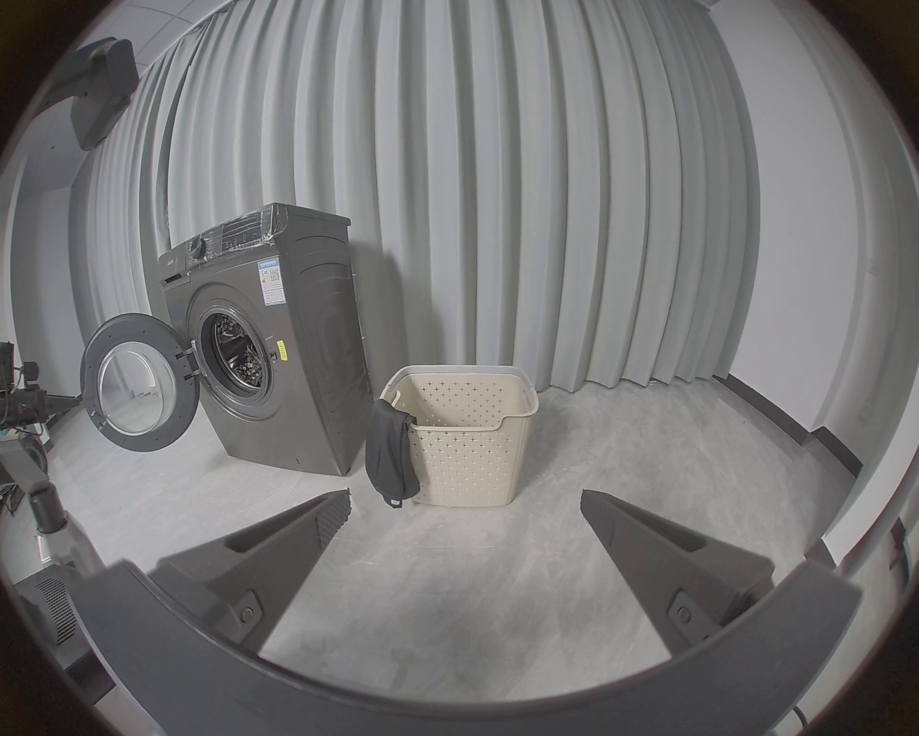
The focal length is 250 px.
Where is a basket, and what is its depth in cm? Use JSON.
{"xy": [474, 412], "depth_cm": 80.1}
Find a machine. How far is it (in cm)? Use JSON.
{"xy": [260, 292], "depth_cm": 49.6}
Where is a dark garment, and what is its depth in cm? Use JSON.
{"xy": [390, 471], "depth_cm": 53.9}
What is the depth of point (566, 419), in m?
1.049
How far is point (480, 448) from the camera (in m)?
0.566
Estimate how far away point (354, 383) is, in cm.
87.2
